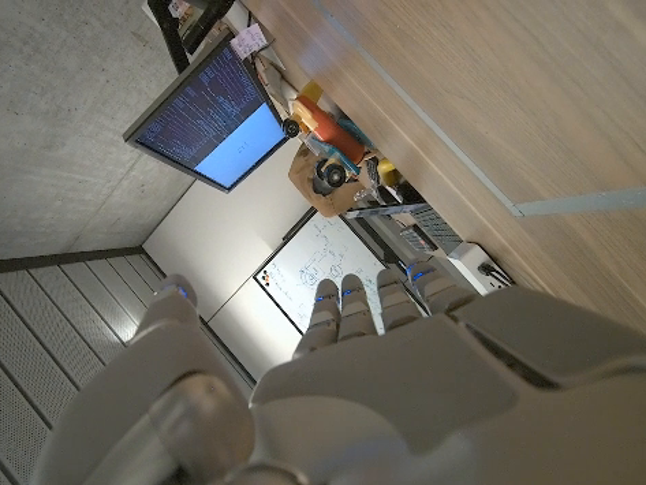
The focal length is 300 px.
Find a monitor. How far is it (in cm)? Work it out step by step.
Location: (208, 129)
Endpoints: (175, 167), (258, 80)
Size in the image = √((258 - 175)² + (167 - 80)²) = 120 px
Actual size ≈ 36.4 cm
Depth = focal length · actual size / size in the image = 300 · 36.4 / 120 = 91.0 cm
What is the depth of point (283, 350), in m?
2.56
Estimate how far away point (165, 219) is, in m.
2.73
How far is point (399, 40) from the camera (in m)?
0.33
